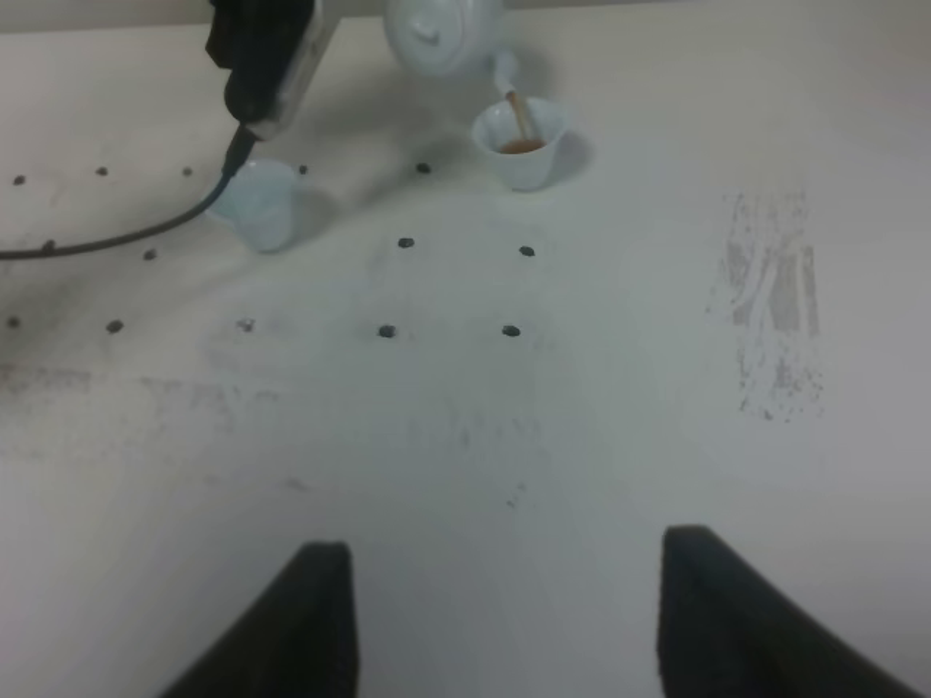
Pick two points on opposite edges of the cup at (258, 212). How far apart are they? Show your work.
Physical span: about 5.3 cm
Edge pixels: (239, 236), (292, 173)
Apparent span = sqrt((292 - 239)^2 + (236 - 173)^2) = 82 px
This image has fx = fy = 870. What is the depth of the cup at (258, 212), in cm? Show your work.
Depth = focal length * physical span / apparent span = 870 * 5.3 / 82 = 56.2 cm
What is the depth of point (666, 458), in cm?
42.1
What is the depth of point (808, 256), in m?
0.49
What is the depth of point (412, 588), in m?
0.40
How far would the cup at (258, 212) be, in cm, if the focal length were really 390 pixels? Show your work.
Depth = focal length * physical span / apparent span = 390 * 5.3 / 82 = 25.2 cm
